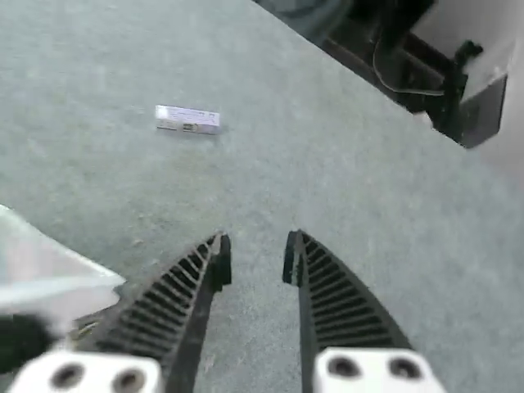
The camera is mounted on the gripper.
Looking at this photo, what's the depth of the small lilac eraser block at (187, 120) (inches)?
Close to 14.5in.
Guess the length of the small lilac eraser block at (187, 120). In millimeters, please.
62mm, roughly.
